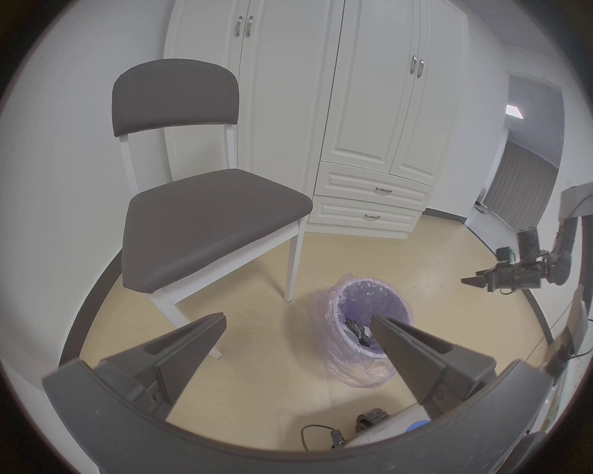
At what distance from the camera does point (256,278) appear?
Answer:
Depth: 698 millimeters.
For this image, determine the depth of point (319,342).
Answer:
I'd say 351 millimeters.
Tell me: point (183,221) or point (396,133), which is nearer the camera?
Answer:
Point (183,221) is closer.
Please tell me whether point (249,313) or point (324,242) is farther from the camera.
Answer:
That would be point (324,242).
camera to point (155,169) distance pls
Answer:
It's roughly 760 millimeters from the lens.
